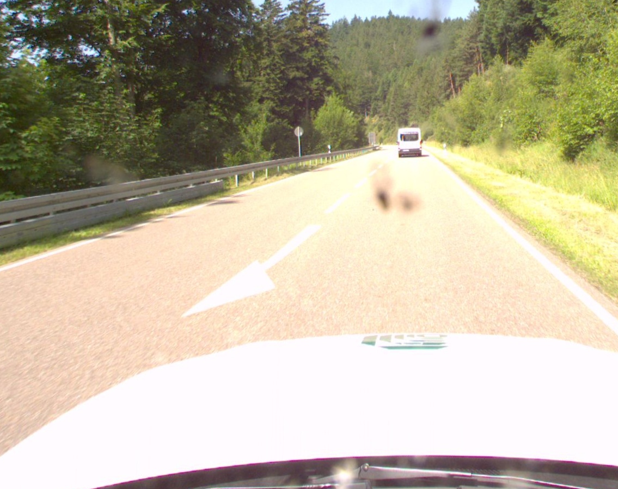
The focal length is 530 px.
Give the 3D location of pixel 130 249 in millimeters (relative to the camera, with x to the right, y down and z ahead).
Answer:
(-2581, 3, 8661)

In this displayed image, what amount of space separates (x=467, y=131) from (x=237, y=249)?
142 ft

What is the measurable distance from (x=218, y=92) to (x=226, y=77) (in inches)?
76.7

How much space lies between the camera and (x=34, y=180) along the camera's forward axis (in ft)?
39.0

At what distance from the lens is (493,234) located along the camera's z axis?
8.15m

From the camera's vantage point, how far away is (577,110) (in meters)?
16.2

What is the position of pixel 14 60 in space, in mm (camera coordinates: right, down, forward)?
(-5934, -3771, 11433)

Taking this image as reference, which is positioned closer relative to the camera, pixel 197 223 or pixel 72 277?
pixel 72 277

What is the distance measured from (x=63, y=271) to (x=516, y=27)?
56.7 metres

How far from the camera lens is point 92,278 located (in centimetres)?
691

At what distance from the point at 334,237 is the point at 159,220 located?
4672mm

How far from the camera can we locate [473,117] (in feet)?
151

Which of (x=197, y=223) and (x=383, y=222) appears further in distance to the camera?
(x=197, y=223)

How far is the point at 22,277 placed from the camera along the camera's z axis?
717 centimetres

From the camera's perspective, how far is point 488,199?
1298 centimetres

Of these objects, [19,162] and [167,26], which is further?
[167,26]

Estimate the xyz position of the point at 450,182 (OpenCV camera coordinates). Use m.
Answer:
(4.89, -2.02, 17.66)

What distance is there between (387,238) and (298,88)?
7195cm

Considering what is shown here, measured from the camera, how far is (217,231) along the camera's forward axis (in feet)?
32.1

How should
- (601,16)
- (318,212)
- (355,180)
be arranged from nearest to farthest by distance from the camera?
1. (318,212)
2. (355,180)
3. (601,16)

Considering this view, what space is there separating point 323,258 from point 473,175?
1474cm

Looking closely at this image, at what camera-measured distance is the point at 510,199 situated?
12.4 meters

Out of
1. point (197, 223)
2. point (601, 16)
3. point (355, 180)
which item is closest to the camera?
point (197, 223)
